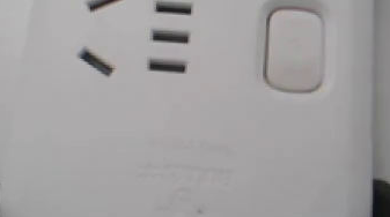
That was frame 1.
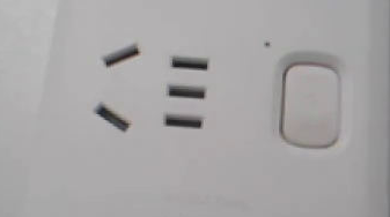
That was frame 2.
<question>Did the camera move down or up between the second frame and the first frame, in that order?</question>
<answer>down</answer>
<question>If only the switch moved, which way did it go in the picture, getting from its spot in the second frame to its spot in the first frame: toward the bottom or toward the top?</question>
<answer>toward the top</answer>
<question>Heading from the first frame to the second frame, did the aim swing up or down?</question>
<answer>up</answer>
